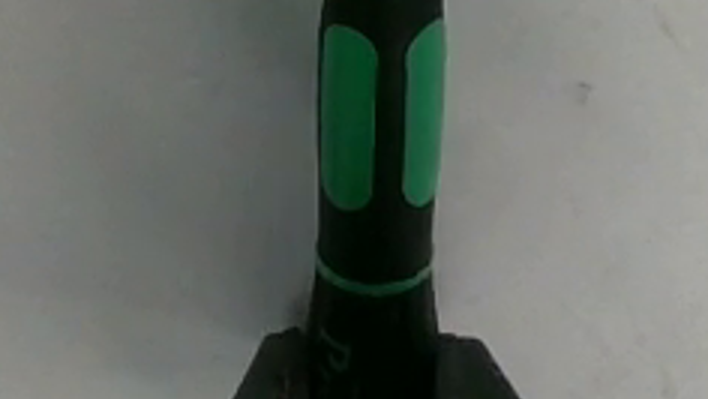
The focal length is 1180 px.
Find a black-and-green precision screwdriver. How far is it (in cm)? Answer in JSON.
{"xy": [379, 103], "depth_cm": 11.4}
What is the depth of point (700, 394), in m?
0.181
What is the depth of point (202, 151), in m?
0.135
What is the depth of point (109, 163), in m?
0.133
